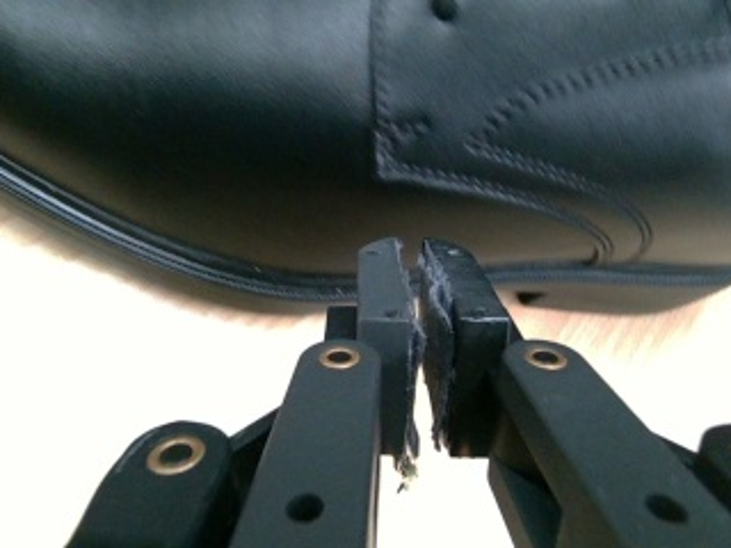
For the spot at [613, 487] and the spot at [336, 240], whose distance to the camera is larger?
the spot at [336, 240]
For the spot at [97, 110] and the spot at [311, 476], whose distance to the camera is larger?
the spot at [97, 110]
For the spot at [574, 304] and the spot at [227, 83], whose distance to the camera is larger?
the spot at [574, 304]
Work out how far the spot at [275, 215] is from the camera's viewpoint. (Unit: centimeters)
12.4 centimetres
